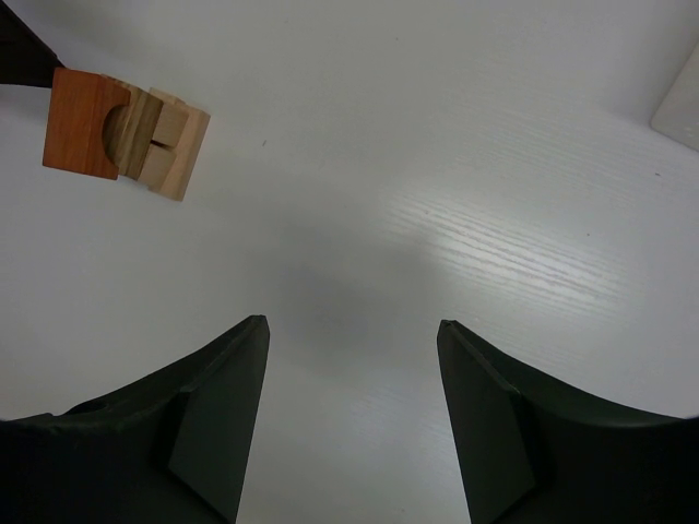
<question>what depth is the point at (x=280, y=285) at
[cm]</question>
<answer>34.6 cm.</answer>
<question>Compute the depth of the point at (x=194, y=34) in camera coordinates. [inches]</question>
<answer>13.6 in.</answer>
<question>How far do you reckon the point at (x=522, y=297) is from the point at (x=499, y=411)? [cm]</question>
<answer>25.3 cm.</answer>
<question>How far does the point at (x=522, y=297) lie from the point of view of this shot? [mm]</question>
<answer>321 mm.</answer>
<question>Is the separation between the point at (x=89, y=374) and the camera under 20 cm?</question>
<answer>No.</answer>
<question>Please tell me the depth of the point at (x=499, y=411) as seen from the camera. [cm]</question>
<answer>8.6 cm.</answer>
